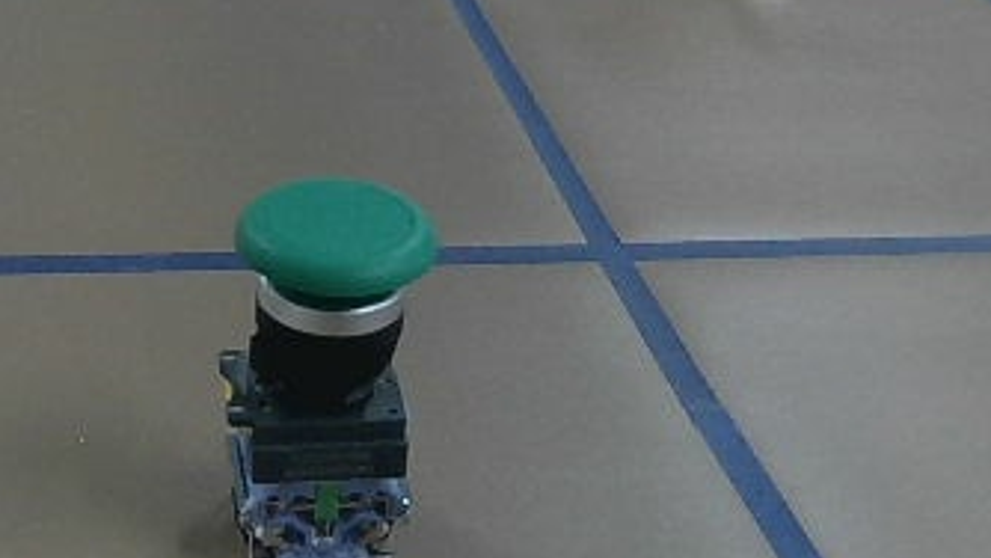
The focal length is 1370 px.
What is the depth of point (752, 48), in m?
0.54
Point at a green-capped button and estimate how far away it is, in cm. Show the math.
Location: (333, 238)
Endpoints: (238, 241), (437, 241)
Size in pixels = 437 - 238 = 199 px
Physical size ≈ 3.8 cm
Depth = focal length * physical size / size in pixels = 1370 * 3.8 / 199 = 26.2 cm
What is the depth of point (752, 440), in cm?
34.3
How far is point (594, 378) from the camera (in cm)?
36.0
